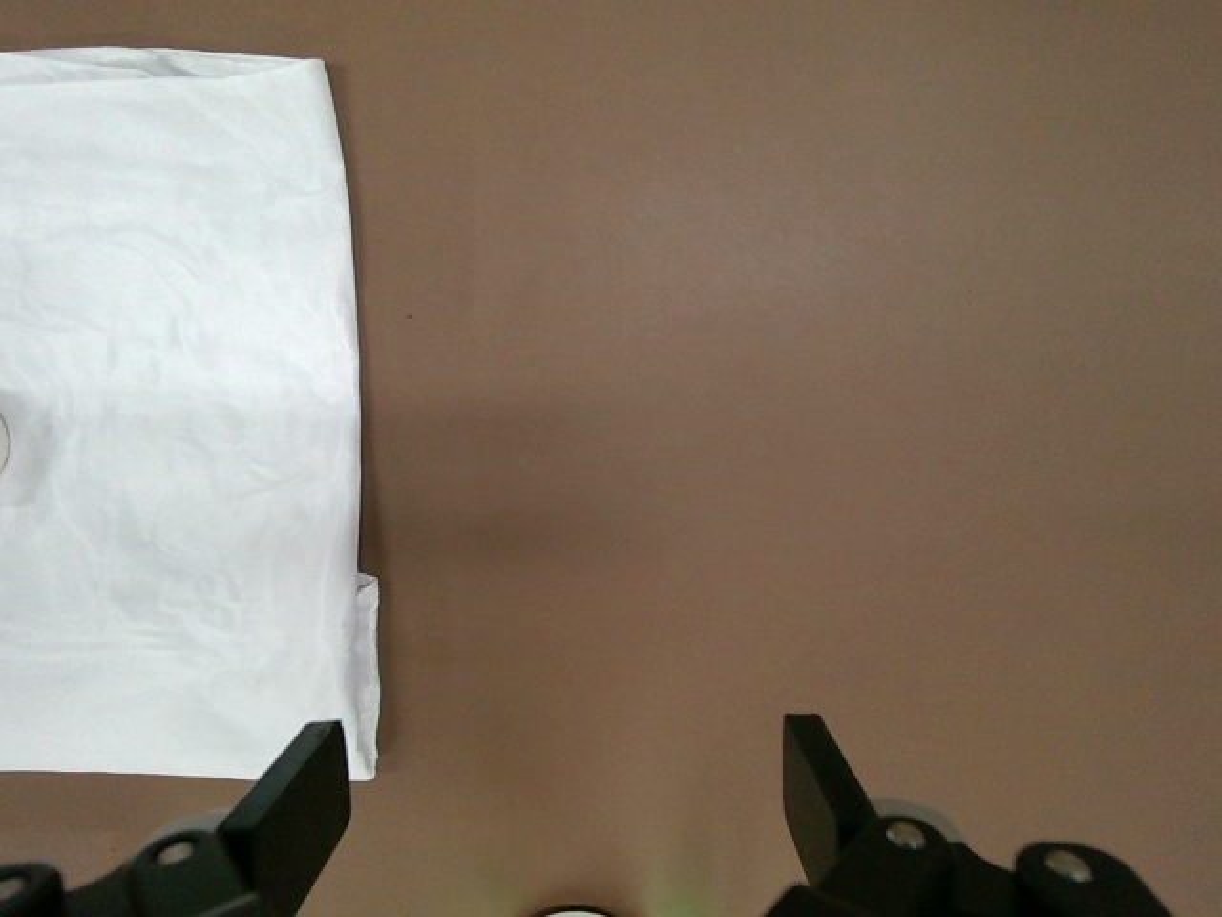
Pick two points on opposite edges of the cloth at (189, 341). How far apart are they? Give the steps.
True size: about 59.2 cm
Opposite edges: (189, 52), (189, 774)
Size in pixels = 774 - 52 = 722 px
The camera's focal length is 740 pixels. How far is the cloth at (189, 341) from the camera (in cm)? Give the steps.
Distance from the camera = focal length * true size / size in pixels = 740 * 59.2 / 722 = 60.7 cm
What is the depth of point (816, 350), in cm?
59.4
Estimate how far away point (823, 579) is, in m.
0.629
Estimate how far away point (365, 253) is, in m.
0.584
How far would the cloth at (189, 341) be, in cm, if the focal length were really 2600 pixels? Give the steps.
Distance from the camera = focal length * true size / size in pixels = 2600 * 59.2 / 722 = 213.2 cm
